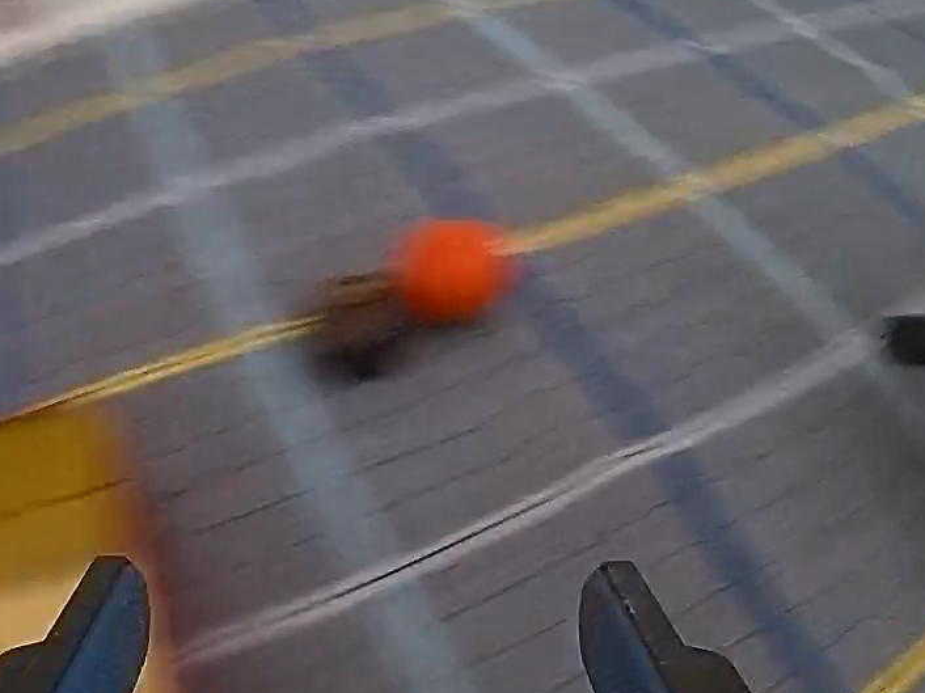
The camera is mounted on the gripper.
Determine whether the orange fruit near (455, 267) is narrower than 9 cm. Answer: Yes.
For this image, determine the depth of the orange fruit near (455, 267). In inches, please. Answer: 11.0 in, roughly.
